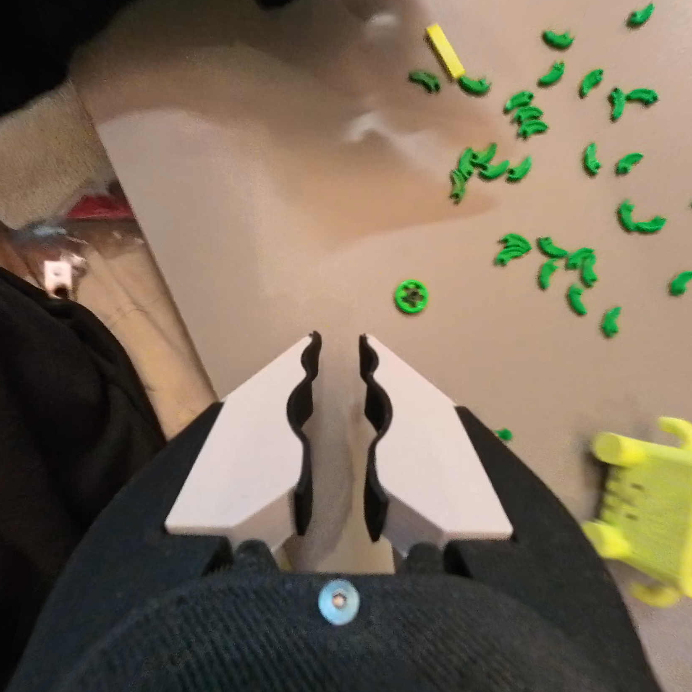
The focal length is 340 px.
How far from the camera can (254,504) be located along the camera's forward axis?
6.5 centimetres

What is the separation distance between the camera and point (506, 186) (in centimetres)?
20.9

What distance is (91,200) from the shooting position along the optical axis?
0.791 feet

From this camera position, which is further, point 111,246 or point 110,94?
point 111,246

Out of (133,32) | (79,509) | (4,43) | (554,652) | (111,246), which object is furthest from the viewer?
(111,246)

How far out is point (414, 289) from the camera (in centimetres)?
19.6

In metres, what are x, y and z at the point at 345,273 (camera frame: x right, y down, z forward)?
(0.000, -0.040, 0.196)

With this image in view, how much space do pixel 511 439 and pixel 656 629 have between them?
13.5 cm

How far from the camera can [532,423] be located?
0.194m

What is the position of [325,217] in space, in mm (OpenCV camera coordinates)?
(-12, -72, 198)

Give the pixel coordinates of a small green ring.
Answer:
[411,297]

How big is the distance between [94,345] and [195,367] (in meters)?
0.062

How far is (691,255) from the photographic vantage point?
21.3cm

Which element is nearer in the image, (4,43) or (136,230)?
(4,43)

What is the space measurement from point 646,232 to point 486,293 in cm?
10.6

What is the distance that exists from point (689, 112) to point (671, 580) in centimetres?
26.8

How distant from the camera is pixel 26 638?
0.404ft

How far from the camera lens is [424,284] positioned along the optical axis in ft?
0.651
